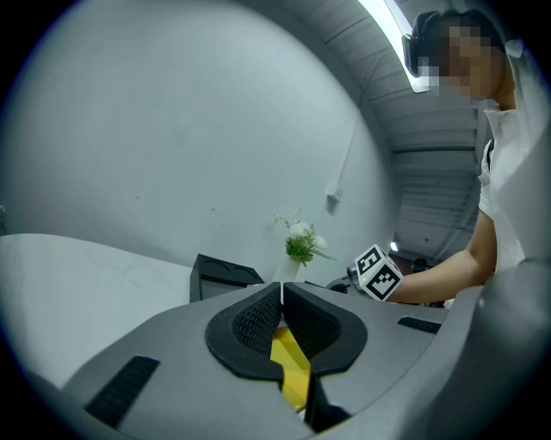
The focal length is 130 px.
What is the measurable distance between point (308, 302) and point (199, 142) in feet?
1.658

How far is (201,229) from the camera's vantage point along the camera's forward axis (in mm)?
407

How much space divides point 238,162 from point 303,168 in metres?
0.307

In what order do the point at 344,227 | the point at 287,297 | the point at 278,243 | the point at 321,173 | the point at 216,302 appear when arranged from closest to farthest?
1. the point at 216,302
2. the point at 287,297
3. the point at 278,243
4. the point at 321,173
5. the point at 344,227

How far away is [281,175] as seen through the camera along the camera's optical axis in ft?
1.750

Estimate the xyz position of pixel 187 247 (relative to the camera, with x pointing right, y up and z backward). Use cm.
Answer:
(-30.8, -9.6, -38.7)

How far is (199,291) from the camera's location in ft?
0.674

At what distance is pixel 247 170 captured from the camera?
459mm

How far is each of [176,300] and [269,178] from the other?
1.629 feet

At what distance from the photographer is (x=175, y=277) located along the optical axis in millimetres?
299

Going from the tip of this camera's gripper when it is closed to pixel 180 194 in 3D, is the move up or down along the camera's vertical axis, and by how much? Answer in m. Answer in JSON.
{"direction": "up", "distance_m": 0.134}

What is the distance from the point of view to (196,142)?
35.3 cm

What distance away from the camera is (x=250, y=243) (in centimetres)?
50.9

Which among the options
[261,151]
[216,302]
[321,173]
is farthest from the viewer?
[321,173]

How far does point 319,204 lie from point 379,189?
95.5 cm

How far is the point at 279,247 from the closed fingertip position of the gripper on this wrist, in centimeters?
47.9

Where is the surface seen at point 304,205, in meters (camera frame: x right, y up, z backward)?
(0.128, 0.068, -0.623)

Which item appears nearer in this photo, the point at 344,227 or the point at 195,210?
the point at 195,210

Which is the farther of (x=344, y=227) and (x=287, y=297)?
(x=344, y=227)

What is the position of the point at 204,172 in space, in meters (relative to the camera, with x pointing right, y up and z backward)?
(-0.243, 0.157, -0.385)

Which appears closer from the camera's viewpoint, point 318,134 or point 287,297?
point 287,297

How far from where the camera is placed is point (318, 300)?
0.074m

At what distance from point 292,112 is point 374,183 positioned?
1.015 meters

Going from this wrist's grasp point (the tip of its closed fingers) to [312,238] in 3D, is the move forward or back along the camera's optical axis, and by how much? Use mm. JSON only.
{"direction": "forward", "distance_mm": 301}

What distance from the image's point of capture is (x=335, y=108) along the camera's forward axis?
652 mm

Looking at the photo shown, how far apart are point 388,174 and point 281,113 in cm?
155.4

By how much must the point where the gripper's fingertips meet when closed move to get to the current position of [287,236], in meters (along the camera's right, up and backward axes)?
(0.026, -0.005, -0.329)
